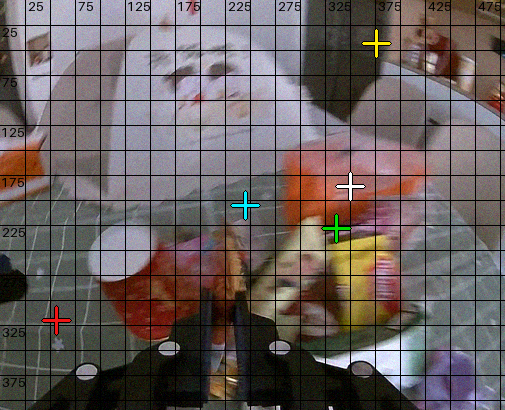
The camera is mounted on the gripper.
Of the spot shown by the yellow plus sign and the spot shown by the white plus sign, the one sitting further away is the spot shown by the yellow plus sign.
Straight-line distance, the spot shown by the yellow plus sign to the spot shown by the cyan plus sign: 140.8 centimeters.
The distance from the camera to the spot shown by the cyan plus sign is 35.6 centimeters.
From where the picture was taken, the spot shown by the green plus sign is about 20.6 centimeters away.
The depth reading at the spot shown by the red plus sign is 19.2 centimeters.
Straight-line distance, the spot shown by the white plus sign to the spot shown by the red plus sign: 29.1 centimeters.
